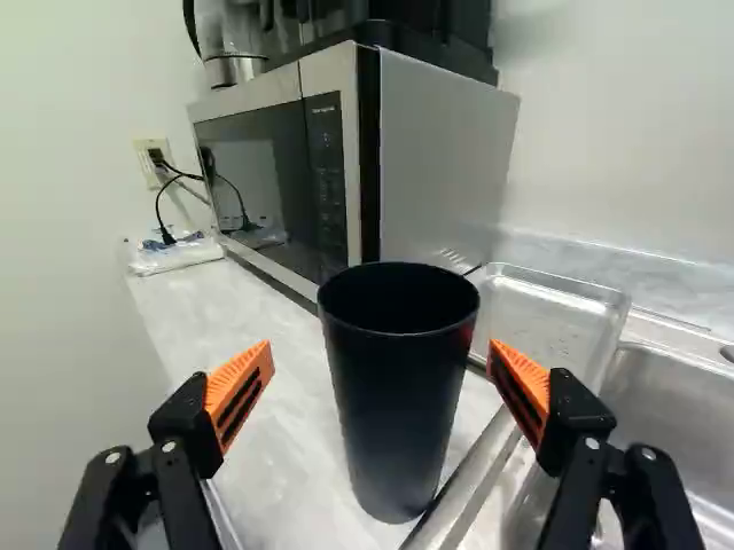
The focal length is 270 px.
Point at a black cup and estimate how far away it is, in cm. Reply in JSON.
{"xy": [396, 395], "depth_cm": 13.0}
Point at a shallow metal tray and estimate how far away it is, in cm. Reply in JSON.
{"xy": [556, 315], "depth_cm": 45.0}
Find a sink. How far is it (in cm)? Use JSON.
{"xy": [677, 425], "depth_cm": 36.0}
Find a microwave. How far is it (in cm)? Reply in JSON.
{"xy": [447, 150], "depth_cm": 35.4}
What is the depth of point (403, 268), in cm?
19.0
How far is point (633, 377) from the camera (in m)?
0.38
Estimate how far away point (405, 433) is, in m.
0.14
